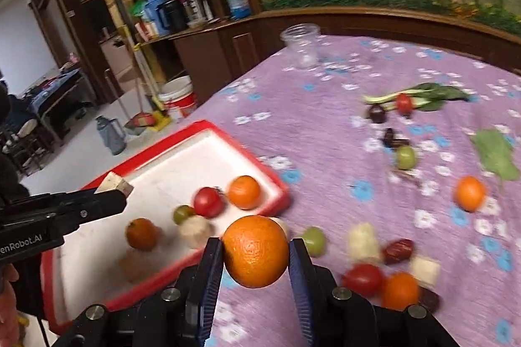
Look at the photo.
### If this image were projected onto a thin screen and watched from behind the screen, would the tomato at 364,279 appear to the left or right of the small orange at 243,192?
left

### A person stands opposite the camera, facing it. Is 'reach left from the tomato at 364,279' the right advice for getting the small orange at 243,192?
no

